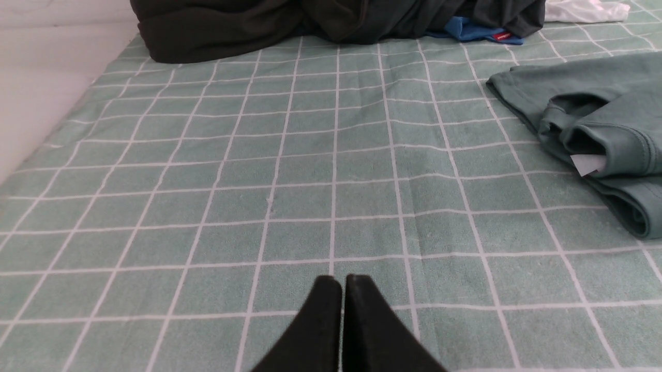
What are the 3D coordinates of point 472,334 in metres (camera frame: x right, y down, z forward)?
(0.074, 0.076, 0.249)

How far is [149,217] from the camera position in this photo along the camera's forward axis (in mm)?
348

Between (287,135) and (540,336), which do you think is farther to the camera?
(287,135)

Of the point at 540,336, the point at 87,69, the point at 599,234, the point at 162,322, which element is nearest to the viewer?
the point at 540,336

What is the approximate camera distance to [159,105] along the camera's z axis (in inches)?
18.89

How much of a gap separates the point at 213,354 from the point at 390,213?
0.150 metres

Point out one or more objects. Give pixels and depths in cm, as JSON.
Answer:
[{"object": "small white tag", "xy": [588, 165], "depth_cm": 31.5}]

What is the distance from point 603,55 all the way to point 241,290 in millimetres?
447

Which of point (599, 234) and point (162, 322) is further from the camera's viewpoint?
point (599, 234)

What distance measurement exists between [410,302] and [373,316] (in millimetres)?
184

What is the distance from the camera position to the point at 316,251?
30.6 cm

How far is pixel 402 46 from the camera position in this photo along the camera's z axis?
552 millimetres

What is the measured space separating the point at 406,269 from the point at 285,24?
0.396m

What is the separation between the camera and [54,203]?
1.211 feet

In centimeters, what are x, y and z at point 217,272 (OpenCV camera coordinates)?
(-7.4, 5.2, 30.0)

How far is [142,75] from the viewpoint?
0.548 metres

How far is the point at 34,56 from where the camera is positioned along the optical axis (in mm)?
646

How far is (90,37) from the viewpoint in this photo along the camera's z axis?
2.252 feet
